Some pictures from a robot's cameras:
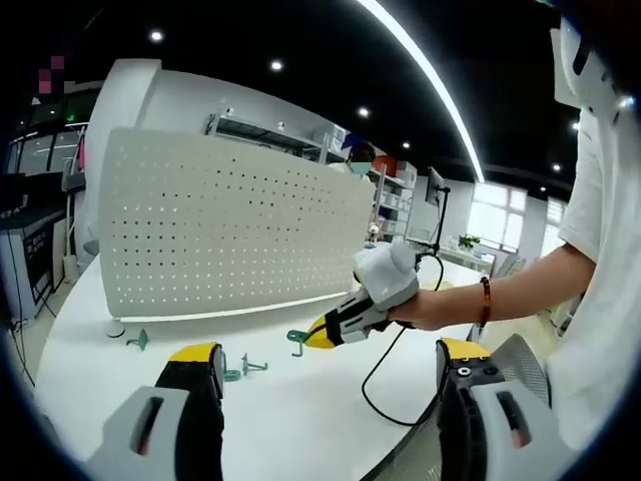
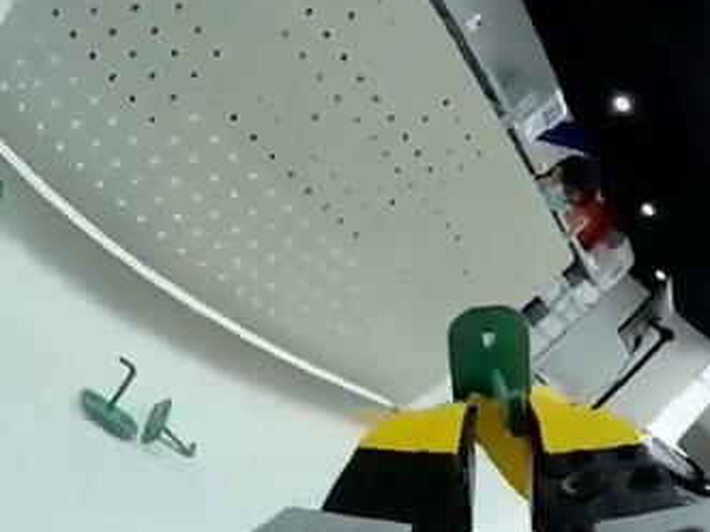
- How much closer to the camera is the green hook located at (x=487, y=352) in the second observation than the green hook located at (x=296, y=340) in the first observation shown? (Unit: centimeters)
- 18 centimeters
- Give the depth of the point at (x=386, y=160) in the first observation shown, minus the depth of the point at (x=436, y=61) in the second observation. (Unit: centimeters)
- 419 centimeters
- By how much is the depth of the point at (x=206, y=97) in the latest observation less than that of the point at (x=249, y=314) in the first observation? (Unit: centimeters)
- 12 centimeters
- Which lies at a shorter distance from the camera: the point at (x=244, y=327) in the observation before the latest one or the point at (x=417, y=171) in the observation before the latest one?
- the point at (x=244, y=327) in the observation before the latest one
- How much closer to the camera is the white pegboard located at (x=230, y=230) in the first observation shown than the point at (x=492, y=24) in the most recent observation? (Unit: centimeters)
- 247 centimeters
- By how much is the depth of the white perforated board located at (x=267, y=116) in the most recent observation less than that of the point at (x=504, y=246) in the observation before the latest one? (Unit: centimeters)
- 384 centimeters
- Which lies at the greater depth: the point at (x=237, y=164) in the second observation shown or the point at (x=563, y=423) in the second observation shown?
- the point at (x=237, y=164) in the second observation shown
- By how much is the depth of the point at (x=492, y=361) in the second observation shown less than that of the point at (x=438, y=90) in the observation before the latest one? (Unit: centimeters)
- 151 centimeters
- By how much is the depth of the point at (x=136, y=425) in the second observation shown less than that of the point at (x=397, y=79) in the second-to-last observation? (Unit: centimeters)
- 183 centimeters
